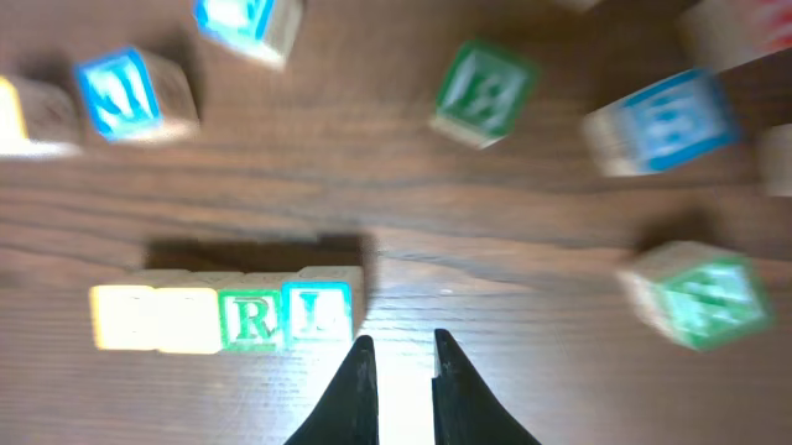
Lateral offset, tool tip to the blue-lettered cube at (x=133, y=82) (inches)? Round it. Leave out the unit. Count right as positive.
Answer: -4
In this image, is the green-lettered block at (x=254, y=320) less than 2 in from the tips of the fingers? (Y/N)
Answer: N
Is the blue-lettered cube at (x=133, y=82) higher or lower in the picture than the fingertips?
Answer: higher
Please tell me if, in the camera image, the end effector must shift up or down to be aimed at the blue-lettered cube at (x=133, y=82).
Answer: up
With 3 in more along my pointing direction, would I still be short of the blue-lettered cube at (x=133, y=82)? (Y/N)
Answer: Y
